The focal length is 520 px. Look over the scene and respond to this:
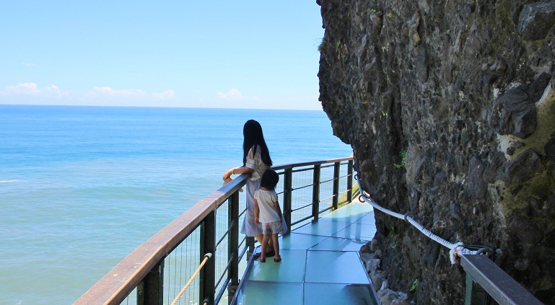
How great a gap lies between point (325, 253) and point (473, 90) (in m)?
3.43

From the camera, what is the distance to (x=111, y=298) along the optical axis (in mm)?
1481

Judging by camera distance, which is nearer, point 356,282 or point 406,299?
point 406,299

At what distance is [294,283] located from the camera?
15.5 feet

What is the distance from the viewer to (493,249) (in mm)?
2338

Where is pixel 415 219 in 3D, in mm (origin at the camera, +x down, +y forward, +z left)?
(464, 3568, -950)

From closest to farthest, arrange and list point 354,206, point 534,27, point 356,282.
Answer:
point 534,27 < point 356,282 < point 354,206

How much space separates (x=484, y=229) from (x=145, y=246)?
1.59 metres

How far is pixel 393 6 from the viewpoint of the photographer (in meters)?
3.96

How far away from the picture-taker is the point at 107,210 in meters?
20.2

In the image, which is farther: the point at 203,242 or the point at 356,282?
the point at 356,282

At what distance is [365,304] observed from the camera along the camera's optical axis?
14.0 feet

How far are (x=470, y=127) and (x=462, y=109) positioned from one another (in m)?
0.13

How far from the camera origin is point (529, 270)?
7.43ft

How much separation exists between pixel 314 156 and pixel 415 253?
1660 inches

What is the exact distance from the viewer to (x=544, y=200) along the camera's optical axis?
223 centimetres

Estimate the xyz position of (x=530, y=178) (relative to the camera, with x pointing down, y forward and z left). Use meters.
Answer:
(0.11, 2.23, -1.09)

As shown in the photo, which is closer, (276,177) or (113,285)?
(113,285)

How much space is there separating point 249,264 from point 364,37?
2.51 meters

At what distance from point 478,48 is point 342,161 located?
636 cm

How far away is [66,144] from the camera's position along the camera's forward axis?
5140cm

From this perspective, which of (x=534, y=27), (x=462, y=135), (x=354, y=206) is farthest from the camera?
(x=354, y=206)

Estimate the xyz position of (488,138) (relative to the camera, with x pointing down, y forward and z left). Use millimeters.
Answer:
(-64, 2470, -1003)
